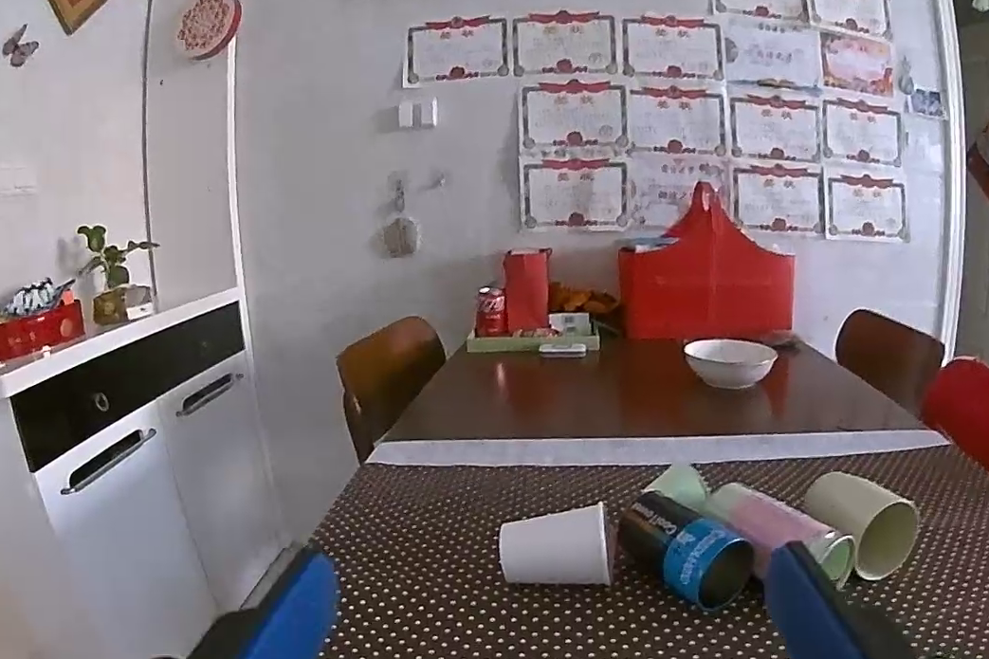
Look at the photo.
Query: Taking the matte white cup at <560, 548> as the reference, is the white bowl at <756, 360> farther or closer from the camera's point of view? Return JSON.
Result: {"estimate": "farther"}
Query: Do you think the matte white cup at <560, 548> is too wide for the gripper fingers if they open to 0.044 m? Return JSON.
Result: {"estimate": true}
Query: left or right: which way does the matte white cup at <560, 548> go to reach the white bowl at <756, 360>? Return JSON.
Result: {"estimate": "right"}
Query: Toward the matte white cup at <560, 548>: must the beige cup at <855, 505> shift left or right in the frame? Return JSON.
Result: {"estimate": "left"}
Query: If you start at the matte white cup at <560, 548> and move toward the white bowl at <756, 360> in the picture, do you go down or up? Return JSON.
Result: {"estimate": "up"}
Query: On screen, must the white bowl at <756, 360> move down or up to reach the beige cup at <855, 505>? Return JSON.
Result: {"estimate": "down"}
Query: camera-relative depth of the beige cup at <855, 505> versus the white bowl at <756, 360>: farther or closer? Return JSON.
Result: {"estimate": "closer"}
